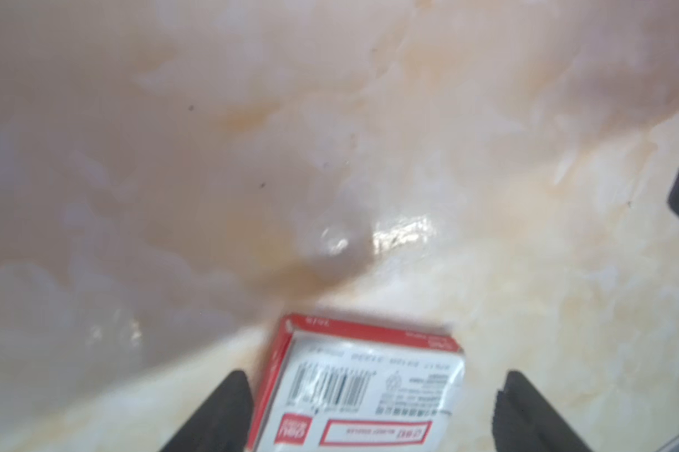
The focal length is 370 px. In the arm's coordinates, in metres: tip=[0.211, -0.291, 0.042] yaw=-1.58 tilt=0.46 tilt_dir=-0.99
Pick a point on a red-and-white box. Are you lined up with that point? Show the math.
Red-and-white box: at (362, 384)
Where the gripper would land: (339, 333)
Offset right in the picture ~ 0.006 m
Offset up in the picture ~ -0.018 m
Picture right, in the arm's axes = (cos(yaw), sin(yaw)) = (cos(-1.58), sin(-1.58)) = (-0.009, -1.000)
Picture up, in the arm's axes = (-sin(yaw), cos(yaw)) = (1.000, -0.009)
Move = offset right * picture right + offset up * picture up = 0.006 * (-0.009, -1.000) + (-0.018) * (1.000, -0.009) = (-0.018, -0.006) m
Target = tip + move = (0.211, -0.291) + (-0.018, -0.006) = (0.193, -0.297) m
Length of the move = sqrt((-0.018)**2 + (-0.006)**2) = 0.019 m
Lined up (within 0.02 m)? 0.019 < 0.02, so yes
